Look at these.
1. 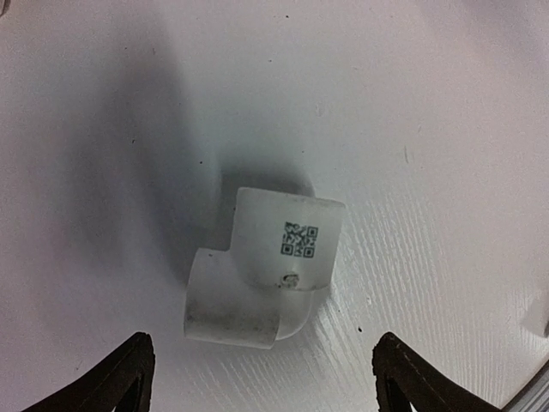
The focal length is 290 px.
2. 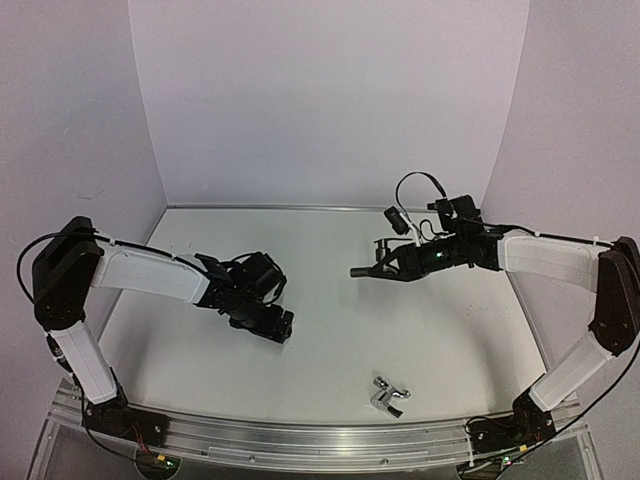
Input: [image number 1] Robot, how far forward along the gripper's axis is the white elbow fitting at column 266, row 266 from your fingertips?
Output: 0.9 cm
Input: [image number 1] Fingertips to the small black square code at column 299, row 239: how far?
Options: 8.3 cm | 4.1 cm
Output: 4.1 cm
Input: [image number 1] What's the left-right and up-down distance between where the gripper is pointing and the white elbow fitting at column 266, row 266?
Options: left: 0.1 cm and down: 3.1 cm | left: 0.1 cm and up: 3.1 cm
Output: left: 0.1 cm and up: 3.1 cm
